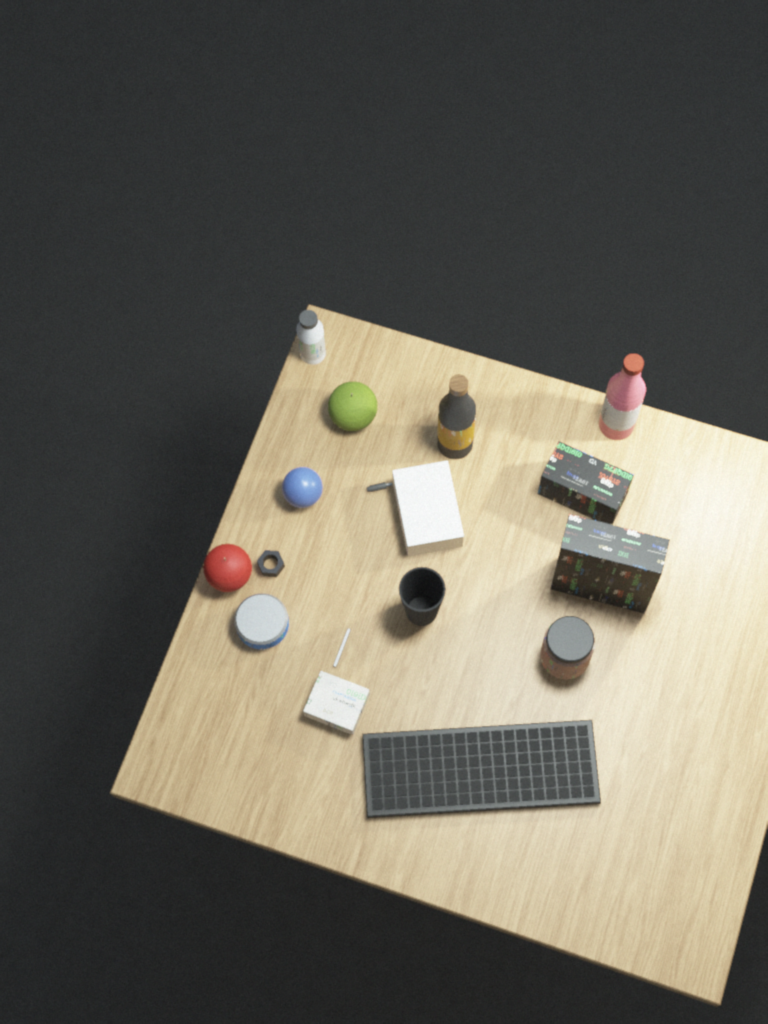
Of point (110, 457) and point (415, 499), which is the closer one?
point (415, 499)

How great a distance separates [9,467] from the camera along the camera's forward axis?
3.639 m

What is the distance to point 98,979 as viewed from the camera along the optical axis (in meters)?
3.243

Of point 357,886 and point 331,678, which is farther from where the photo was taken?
point 357,886

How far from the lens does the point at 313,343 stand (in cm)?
274.4

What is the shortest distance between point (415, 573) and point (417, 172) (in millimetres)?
1594

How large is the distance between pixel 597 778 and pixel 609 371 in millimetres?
1379

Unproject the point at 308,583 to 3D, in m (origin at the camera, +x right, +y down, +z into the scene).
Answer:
(-0.122, 0.115, 2.674)

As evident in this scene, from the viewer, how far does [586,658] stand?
2.538 meters

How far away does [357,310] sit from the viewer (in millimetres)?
3765

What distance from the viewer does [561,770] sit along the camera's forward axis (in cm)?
254.0

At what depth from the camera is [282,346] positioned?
12.256ft

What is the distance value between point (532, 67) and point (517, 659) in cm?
190.0

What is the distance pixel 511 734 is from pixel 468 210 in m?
1.663

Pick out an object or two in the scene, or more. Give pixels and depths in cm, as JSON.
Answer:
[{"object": "ball", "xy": [302, 487], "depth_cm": 266.5}]

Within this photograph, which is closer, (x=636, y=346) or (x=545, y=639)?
(x=545, y=639)

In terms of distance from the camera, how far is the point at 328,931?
10.725 feet

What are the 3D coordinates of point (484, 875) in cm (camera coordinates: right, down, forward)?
(15.2, 54.8, 250.1)
